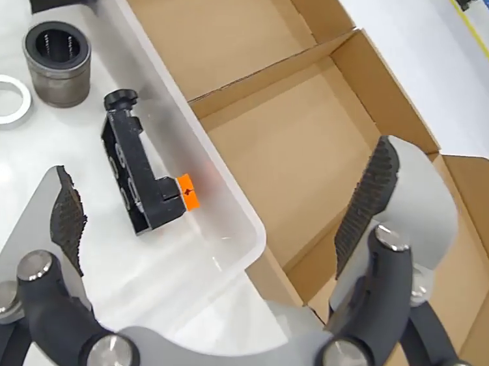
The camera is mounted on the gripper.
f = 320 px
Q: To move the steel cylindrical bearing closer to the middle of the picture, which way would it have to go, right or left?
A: Right.
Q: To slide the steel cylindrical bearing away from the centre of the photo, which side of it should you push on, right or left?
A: Right.
